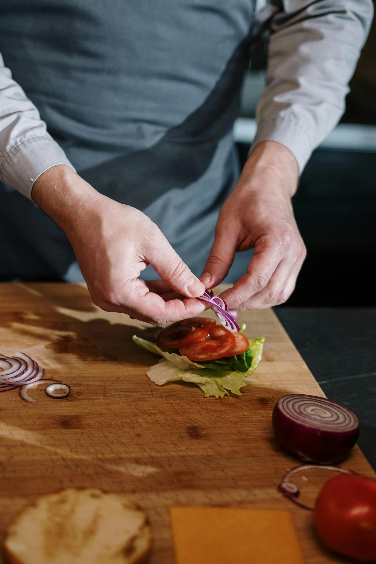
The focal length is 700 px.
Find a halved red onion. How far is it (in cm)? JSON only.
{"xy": [314, 429], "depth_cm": 56.2}
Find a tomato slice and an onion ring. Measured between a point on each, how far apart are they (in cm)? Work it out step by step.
Tomato slice: at (185, 332), depth ~ 69.6 cm
Onion ring: at (294, 488), depth ~ 54.8 cm
Gap in the image plane ~ 14.0 cm
Depth gap = 69.6 - 54.8 = 14.8 cm
Total distance = sqrt(gap in the image plane**2 + depth gap**2) = sqrt(14.0**2 + 14.8**2) = 20.4 cm
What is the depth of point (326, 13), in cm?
79.9
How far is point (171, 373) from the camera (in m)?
0.663
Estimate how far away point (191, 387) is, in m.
0.658
